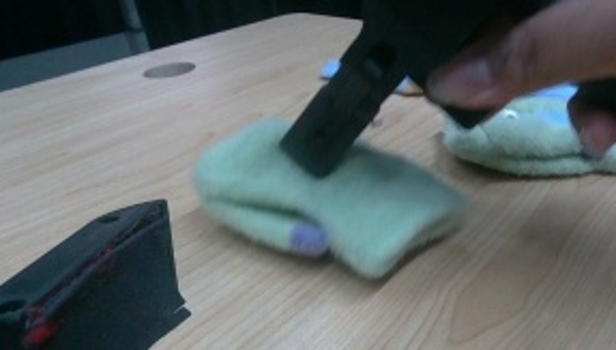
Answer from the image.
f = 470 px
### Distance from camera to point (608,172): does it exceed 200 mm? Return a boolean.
True

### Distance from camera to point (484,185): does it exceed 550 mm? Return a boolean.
False

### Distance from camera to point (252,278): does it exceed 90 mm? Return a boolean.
True

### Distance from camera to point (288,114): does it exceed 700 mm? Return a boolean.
False

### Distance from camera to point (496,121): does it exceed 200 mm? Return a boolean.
True

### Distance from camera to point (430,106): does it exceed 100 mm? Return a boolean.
True

